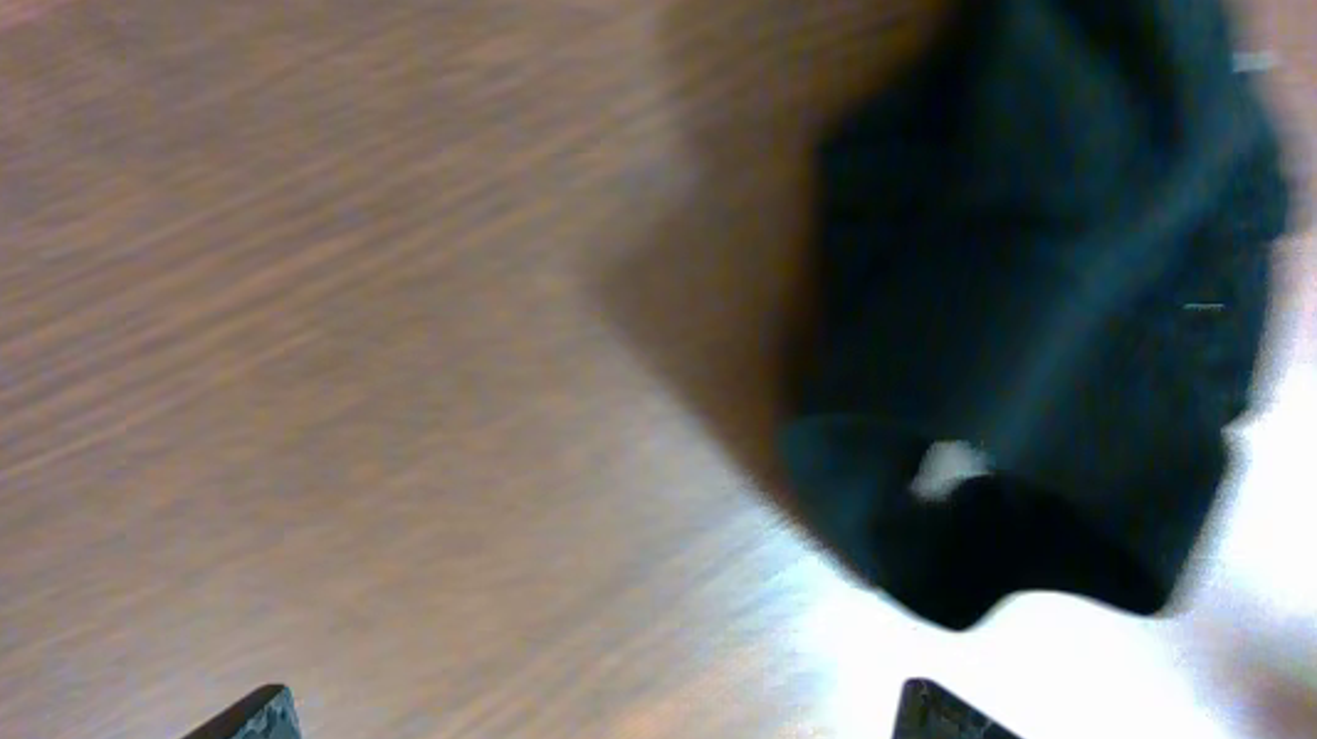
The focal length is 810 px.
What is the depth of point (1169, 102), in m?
0.256
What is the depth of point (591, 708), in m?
0.295
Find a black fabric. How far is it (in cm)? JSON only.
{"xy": [1053, 184], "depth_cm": 25.7}
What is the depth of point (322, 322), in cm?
24.2
